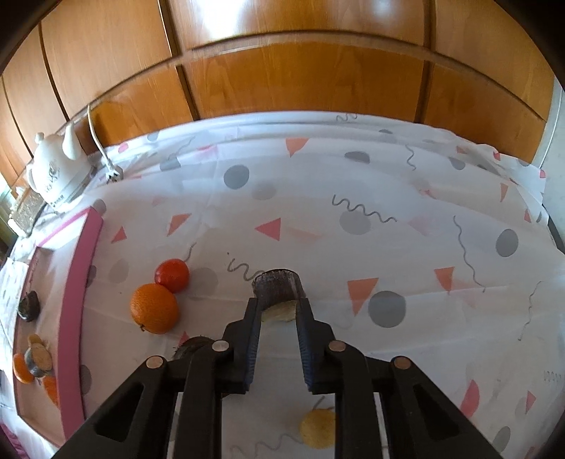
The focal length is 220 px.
Which one's nearer, the surface at column 174, row 190 or the surface at column 430, row 224? Tell me briefly.
Answer:
The surface at column 430, row 224 sits closer.
For my depth test, please say which of the surface at column 340, row 204 and the surface at column 246, row 137 is the farther object. Tell me briefly.
Answer:
The surface at column 246, row 137, I'd say.
quick q: the surface at column 269, row 404 farther from cam than the surface at column 336, row 191? Reply YES or NO.
Answer:
NO.
How far is the surface at column 308, row 311 from me, looking through this camera? Tell me briefly.
Answer:
The camera is 4.0 inches from the surface at column 308, row 311.
how far is the surface at column 340, row 204 from the surface at column 246, row 137 in real life
Tell me briefly.
Answer:
The distance is about 6.5 inches.
How far off is the surface at column 336, row 191 from the surface at column 269, row 404? Tell me briefly.
Answer:
approx 7.8 inches
